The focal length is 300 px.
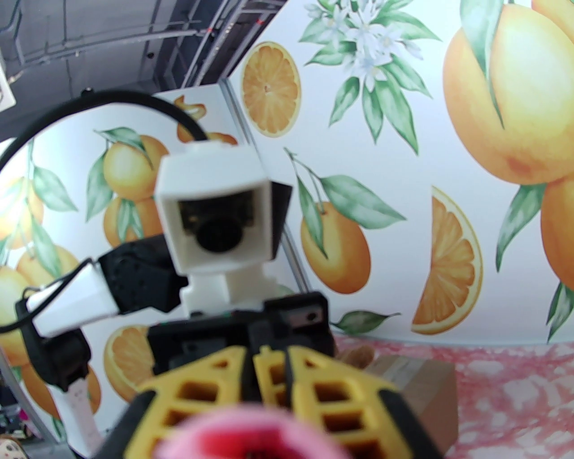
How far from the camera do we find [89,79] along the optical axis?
3139 millimetres

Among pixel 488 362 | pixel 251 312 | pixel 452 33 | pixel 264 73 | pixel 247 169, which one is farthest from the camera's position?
pixel 264 73

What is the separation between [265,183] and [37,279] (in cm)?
84.9

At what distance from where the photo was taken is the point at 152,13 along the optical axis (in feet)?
8.676

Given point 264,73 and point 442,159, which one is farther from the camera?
point 264,73

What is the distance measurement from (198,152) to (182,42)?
3786mm

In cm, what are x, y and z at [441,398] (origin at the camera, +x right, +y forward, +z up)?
(19.9, 24.4, -21.0)

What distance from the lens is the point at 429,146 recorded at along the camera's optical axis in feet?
1.613

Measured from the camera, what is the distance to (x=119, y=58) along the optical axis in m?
3.135

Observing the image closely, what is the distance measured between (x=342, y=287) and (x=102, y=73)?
403.7 centimetres

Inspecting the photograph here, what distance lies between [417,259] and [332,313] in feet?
1.341

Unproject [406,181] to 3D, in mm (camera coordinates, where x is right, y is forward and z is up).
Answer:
(282, 563, 70)

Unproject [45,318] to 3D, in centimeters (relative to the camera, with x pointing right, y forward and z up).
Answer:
(-26.4, 25.6, -12.2)

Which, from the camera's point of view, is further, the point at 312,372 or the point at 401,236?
the point at 401,236

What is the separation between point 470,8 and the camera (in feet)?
0.983

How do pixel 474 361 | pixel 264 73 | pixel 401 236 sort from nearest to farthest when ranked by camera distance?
1. pixel 474 361
2. pixel 401 236
3. pixel 264 73

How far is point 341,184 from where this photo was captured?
727 mm

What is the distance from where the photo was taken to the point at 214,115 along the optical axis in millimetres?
966

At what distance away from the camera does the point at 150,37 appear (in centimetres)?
218.6

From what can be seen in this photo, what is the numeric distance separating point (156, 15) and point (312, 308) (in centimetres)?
376.6

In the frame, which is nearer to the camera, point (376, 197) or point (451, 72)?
point (451, 72)

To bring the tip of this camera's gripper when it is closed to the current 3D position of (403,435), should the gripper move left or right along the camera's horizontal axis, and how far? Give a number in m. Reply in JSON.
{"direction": "right", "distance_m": 0.024}

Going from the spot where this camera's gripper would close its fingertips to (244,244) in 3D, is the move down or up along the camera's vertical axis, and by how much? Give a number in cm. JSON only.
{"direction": "up", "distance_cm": 3.8}

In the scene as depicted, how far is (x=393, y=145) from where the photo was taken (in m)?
0.562

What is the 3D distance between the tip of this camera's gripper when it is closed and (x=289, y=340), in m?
0.033

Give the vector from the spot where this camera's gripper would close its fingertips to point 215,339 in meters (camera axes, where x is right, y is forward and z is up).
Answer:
(-0.027, 0.040, -0.009)

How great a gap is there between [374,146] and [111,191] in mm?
703
